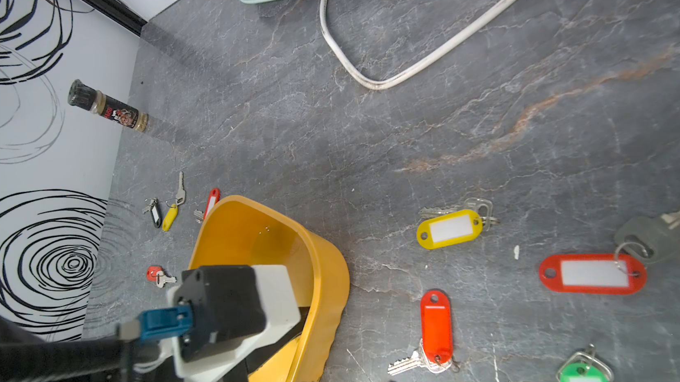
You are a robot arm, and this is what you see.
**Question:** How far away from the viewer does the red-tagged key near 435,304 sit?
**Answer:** The red-tagged key near 435,304 sits about 21.1 cm away.

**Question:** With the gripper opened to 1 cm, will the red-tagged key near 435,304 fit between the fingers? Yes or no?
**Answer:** no

